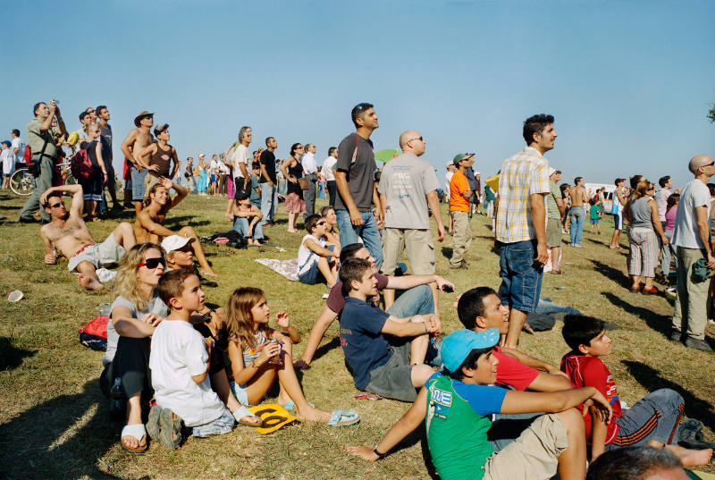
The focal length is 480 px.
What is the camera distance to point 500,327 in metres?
4.00

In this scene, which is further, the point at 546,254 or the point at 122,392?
the point at 546,254

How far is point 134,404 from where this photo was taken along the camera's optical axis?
354 centimetres

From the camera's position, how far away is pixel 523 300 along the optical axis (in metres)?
5.05

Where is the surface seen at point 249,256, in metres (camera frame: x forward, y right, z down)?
(9.50, -2.15, 0.34)

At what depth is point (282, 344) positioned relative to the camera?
4.09 m

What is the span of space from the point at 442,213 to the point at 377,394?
19.2 m

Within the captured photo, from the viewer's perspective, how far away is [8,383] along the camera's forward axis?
4199mm

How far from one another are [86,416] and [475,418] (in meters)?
3.05

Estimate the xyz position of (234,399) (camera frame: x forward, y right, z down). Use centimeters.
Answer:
(391, -101, 131)

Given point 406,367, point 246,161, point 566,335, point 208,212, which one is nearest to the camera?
point 566,335

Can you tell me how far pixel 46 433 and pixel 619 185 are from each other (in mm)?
18240

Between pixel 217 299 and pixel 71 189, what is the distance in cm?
325

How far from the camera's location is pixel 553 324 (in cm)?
673

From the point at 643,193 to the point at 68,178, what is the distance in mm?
17758

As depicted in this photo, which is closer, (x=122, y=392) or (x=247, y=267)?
(x=122, y=392)

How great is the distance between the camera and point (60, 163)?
11.1 m

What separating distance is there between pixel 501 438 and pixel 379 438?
3.18ft

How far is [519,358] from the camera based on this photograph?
152 inches

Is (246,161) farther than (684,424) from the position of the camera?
Yes

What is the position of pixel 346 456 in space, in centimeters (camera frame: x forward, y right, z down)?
(346, -8, 157)

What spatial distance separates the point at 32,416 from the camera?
12.3 feet

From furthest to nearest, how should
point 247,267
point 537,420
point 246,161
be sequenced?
point 246,161, point 247,267, point 537,420
